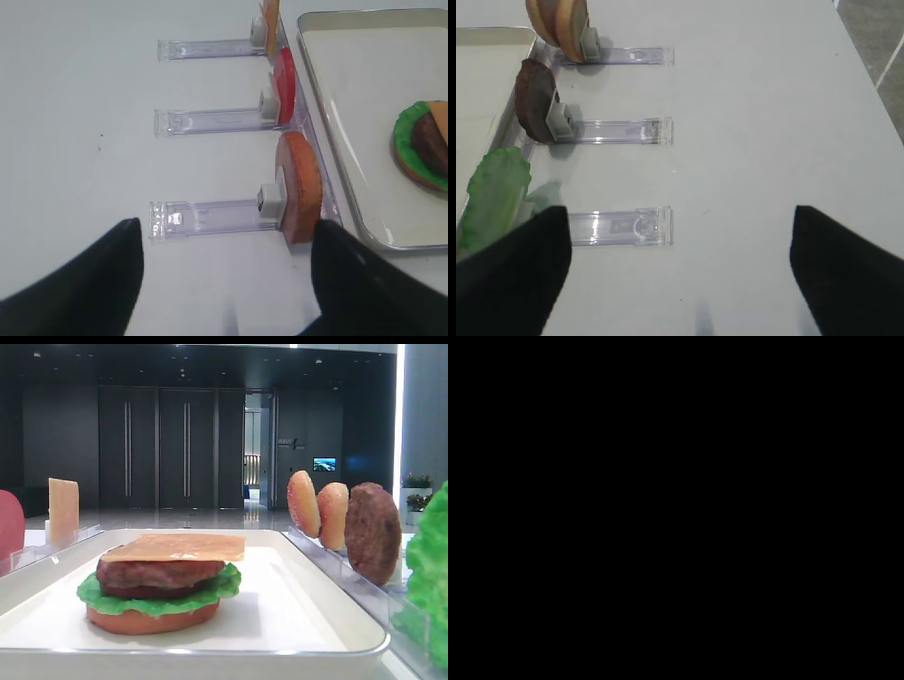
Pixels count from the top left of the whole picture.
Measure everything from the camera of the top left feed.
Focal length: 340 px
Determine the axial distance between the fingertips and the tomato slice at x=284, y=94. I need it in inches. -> 10.5 in
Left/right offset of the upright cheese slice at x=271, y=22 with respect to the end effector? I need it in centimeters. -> Right: 6.4 cm
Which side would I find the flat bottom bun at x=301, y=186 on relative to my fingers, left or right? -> Right
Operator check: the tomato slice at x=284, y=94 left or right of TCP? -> Right
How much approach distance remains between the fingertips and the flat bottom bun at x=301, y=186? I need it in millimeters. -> 124 mm
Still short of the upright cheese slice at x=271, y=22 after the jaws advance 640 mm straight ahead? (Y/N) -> N
